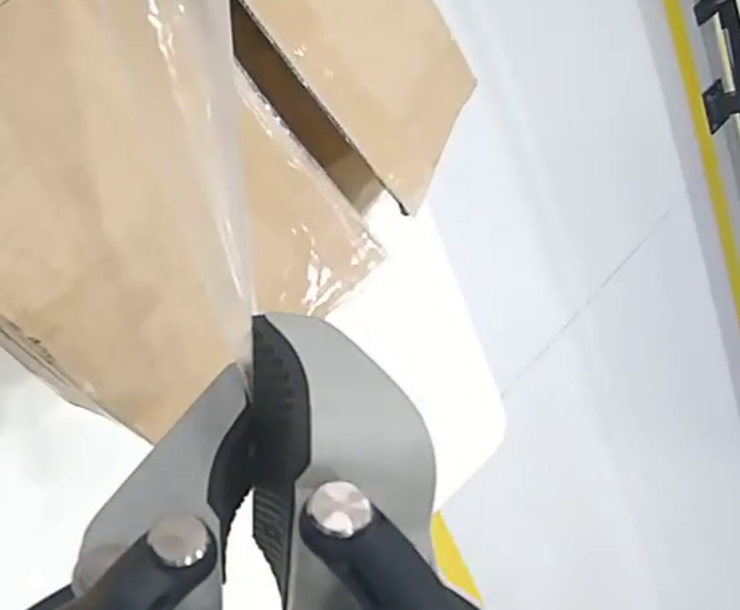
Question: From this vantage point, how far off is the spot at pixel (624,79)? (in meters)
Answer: Estimated at 1.909 m.

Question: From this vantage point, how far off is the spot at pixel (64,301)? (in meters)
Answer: Estimated at 0.208 m.

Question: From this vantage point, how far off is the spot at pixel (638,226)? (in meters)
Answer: Estimated at 1.960 m.

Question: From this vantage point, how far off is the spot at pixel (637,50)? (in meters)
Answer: Estimated at 1.959 m.

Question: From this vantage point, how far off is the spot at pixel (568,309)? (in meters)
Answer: Estimated at 1.739 m.

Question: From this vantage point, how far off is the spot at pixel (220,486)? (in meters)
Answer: Estimated at 0.097 m.

